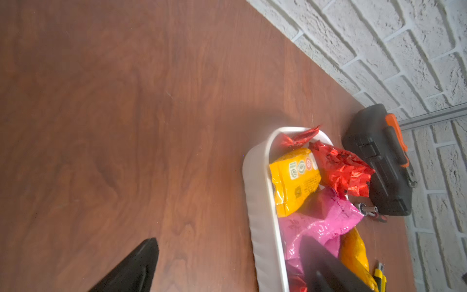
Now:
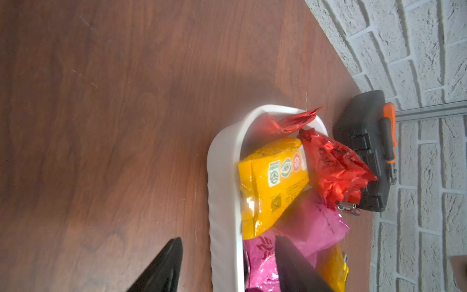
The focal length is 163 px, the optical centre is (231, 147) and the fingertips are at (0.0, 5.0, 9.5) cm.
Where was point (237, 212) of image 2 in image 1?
[272, 199]
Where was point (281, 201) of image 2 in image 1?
[301, 190]
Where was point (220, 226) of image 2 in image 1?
[258, 215]
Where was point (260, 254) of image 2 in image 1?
[292, 232]
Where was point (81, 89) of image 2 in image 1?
[168, 132]
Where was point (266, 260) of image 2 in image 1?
[297, 238]
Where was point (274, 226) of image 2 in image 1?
[299, 210]
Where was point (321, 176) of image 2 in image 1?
[329, 172]
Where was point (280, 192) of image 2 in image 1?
[299, 184]
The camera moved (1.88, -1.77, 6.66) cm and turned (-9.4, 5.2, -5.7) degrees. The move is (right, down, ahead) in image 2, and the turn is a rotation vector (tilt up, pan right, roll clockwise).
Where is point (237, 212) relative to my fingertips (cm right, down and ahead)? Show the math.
In image 1: (272, 199)
Lens distortion: small
With the camera's turn undone = (272, 199) rotated by (9.4, -5.2, 5.7) degrees = (252, 173)
Disparity in y = 173 − 212 = -39 px
Pixels from centre = 173 − 147 = 26 px
Depth = (focal length × move down − pixels from centre × move ahead) / disparity = (163 × (-1.77) − 26 × 6.66) / (-39) = (-288.51 − 173.16) / (-39) = -461.67 / (-39) = 11.8 cm
Right of the camera ≈ 0.5 cm
Down from the camera ≈ 4.4 cm
Offset = (right, down, depth) − fingertips = (0.5, 4.4, 11.8) − (0.0, 5.0, 9.5) = (0.5, -0.6, 2.3) cm
Between the fingers? no
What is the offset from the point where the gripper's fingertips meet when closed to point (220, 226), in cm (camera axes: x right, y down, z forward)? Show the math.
In image 1: (258, 215)
Lens distortion: small
With the camera's turn undone = (258, 215) rotated by (9.4, -5.2, 5.7) degrees = (237, 186)
Disparity in y = 186 − 226 = -40 px
Pixels from centre = 186 − 147 = 39 px
Depth = (focal length × move down − pixels from centre × move ahead) / disparity = (163 × (-1.77) − 39 × 6.66) / (-40) = (-288.51 − 259.74) / (-40) = -548.25 / (-40) = 13.7 cm
Right of the camera ≈ -0.9 cm
Down from the camera ≈ 6.2 cm
Offset = (right, down, depth) − fingertips = (-0.9, 6.2, 13.7) − (0.0, 5.0, 9.5) = (-0.9, 1.2, 4.2) cm
Between the fingers? no
